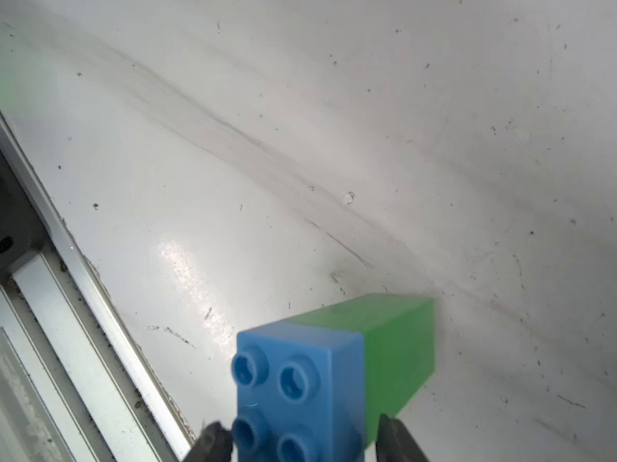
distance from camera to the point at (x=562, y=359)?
175 mm.
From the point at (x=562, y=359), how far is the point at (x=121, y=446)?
232 mm.
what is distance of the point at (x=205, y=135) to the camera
196 mm.
